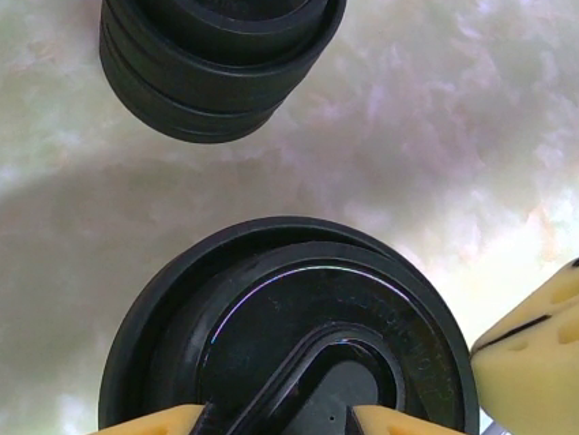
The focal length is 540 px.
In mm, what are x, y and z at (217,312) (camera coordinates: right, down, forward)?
(-15, 20, 110)

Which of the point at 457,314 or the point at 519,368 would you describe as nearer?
the point at 519,368

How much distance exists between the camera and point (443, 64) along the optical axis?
315 millimetres

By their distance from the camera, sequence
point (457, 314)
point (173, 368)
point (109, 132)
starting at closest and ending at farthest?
point (173, 368) → point (109, 132) → point (457, 314)

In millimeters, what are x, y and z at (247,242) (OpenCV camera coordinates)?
(-10, 6, 130)

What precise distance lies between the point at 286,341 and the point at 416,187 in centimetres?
19.0

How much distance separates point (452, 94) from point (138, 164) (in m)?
0.18

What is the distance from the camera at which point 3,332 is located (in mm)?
197

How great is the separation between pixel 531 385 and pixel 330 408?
0.04m

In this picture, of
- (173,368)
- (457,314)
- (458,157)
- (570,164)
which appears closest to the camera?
(173,368)

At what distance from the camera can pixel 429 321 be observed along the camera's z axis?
127mm

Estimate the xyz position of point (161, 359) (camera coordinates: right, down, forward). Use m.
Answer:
(-0.027, 0.030, 0.111)

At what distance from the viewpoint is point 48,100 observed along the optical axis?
0.23 m

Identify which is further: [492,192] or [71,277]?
[492,192]

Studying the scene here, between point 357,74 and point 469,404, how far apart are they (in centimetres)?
20.5

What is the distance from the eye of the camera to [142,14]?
0.579 feet

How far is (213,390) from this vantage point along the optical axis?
4.17 inches

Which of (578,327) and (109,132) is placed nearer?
(578,327)

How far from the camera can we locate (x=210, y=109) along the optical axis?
0.21 metres

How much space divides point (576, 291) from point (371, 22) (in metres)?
0.22

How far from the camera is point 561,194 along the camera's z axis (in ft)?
1.07

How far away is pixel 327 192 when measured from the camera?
265 millimetres
